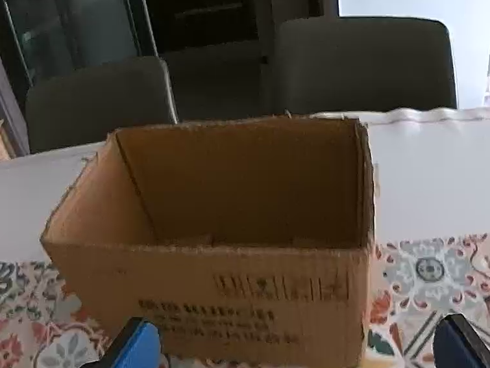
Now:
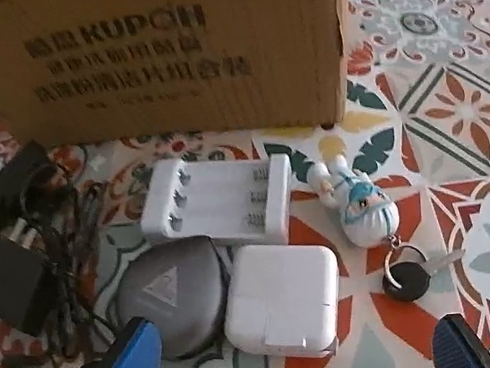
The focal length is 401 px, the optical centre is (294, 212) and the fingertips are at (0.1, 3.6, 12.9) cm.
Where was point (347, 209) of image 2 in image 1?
out of view
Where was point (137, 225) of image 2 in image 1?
out of view
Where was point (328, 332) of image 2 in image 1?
out of view
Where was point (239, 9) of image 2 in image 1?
[298, 316]
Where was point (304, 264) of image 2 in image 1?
out of view
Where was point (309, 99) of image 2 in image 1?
[339, 358]
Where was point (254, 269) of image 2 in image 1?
out of view
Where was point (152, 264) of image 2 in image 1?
out of view
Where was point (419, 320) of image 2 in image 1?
out of view
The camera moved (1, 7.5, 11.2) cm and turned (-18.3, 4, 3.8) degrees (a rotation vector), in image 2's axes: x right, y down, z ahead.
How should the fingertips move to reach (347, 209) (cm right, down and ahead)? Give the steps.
Match in image 1: out of view, so can't triangulate
Depth ~ 18.2 cm
Right of the camera = (x - centre x) * depth / focal length = (347 - 294) * 18.2 / 401 = 2.4 cm
Down from the camera = (y - centre y) * depth / focal length = (209 - 212) * 18.2 / 401 = -0.1 cm
From the fingertips = (right, down, depth) - fingertips = (2.4, -0.1, 18.2) - (0.1, 3.6, 12.9) = (2.3, -3.7, 5.3) cm
Between the fingers? no
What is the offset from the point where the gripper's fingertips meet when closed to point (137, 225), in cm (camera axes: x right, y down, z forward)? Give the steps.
Match in image 1: out of view, so can't triangulate
Depth ~ 21.3 cm
Right of the camera ~ -8.8 cm
Down from the camera ~ 0.8 cm
From the fingertips = (right, down, depth) - fingertips = (-8.8, 0.8, 21.3) - (0.1, 3.6, 12.9) = (-8.9, -2.8, 8.4) cm
Between the fingers? no
